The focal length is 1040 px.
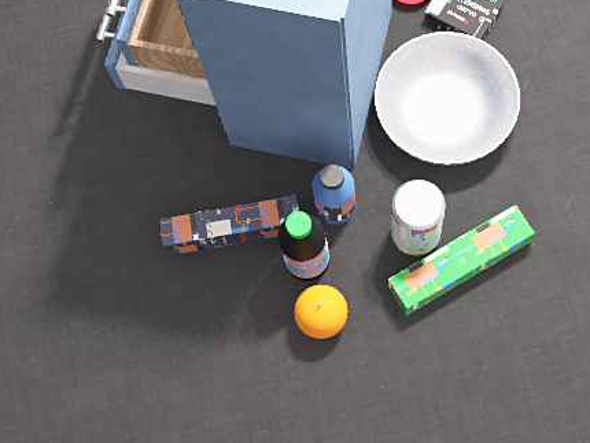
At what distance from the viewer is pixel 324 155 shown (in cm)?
141.0

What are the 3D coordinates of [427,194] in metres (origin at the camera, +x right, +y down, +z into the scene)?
(0.164, -0.034, 1.286)

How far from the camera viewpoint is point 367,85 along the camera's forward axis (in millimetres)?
1377

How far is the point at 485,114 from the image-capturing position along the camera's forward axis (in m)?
1.437

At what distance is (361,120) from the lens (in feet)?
4.582

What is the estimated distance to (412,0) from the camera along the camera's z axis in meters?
1.487

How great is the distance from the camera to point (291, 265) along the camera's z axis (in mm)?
1334

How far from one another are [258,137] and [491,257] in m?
0.350

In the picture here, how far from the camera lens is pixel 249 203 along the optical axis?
138.4 cm

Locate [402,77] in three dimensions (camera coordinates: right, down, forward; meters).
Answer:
(0.151, -0.203, 1.451)

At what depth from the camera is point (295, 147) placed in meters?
1.407

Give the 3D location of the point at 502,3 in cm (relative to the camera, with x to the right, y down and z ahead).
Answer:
(29.9, -31.3, 146.5)

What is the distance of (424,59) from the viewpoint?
4.773 feet
